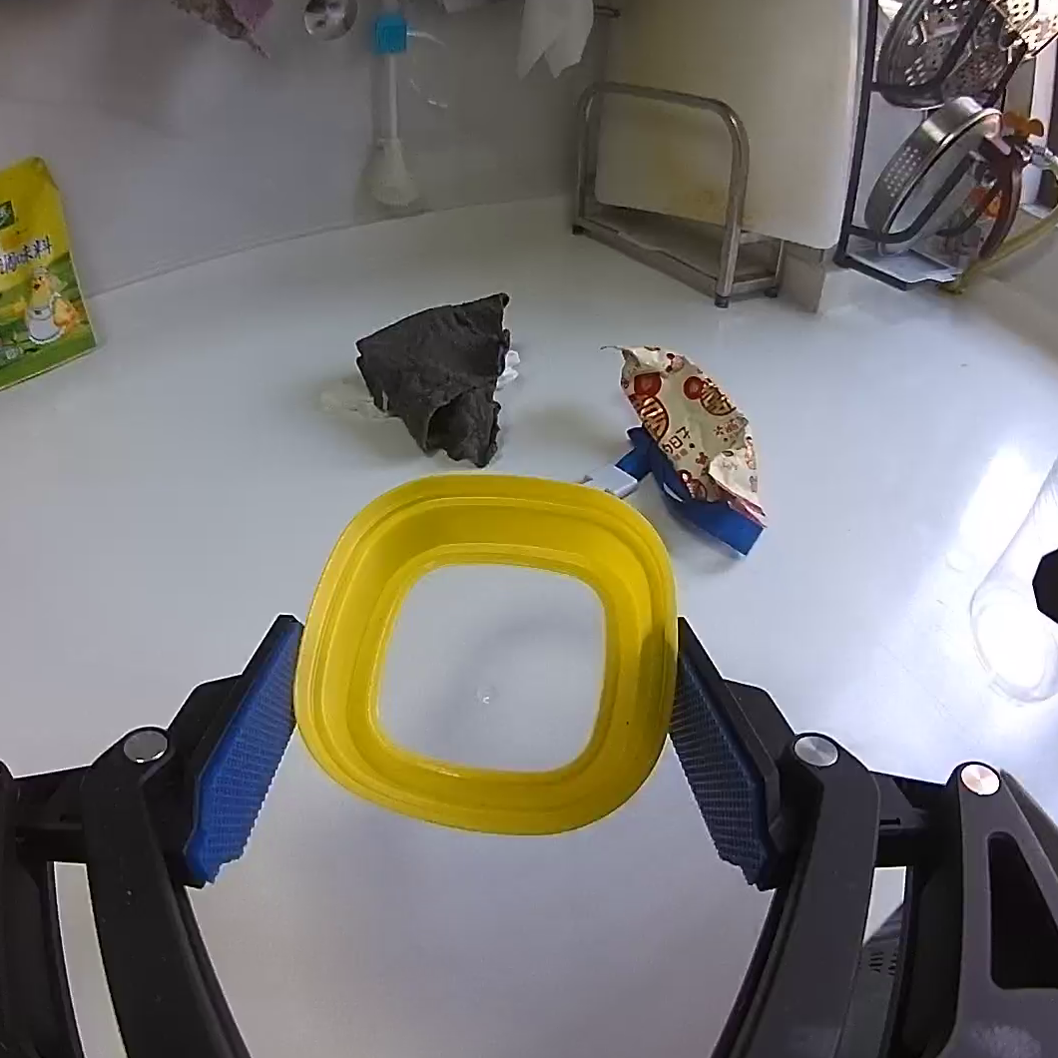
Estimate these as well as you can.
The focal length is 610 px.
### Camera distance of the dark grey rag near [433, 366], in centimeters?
31.6cm

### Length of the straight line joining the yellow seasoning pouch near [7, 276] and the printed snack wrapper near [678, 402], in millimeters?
507mm

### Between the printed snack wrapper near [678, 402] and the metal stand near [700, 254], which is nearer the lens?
the printed snack wrapper

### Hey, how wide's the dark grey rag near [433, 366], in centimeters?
7.8cm

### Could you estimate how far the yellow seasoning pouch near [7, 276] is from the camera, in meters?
0.370m

